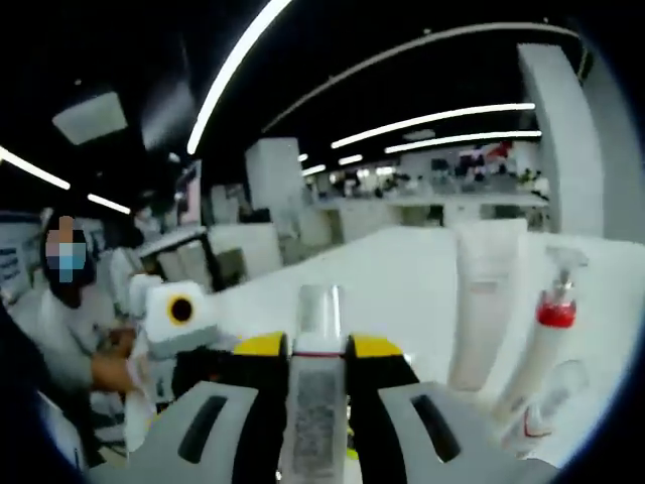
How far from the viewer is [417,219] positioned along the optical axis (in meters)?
2.755

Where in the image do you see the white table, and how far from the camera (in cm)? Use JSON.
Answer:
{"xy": [403, 272], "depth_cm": 50.7}

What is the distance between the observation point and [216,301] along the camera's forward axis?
51.3 centimetres

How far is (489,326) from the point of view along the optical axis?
0.369ft

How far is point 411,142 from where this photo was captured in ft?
13.375

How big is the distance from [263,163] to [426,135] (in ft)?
11.876

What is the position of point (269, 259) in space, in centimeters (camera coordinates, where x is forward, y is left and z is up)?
(221.2, 52.6, -19.1)

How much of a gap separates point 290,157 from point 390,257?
4458 mm

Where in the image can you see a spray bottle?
(543, 343)

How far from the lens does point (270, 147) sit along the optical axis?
4266 millimetres

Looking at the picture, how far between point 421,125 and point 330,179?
254.1 centimetres

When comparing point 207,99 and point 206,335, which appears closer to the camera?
point 206,335

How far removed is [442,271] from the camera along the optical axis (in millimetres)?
460

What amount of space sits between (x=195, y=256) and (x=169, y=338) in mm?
1626

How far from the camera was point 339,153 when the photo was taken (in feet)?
16.247

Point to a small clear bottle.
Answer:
(551, 402)

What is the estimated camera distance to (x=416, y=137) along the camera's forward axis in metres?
4.011

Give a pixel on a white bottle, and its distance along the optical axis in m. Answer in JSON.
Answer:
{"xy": [317, 403], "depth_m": 0.073}

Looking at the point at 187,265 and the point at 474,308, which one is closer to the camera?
the point at 474,308

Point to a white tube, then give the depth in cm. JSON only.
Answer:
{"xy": [484, 314], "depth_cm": 11.4}

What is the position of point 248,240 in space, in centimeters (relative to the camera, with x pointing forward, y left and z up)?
(209.0, 72.0, 1.0)

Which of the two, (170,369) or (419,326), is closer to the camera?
(170,369)
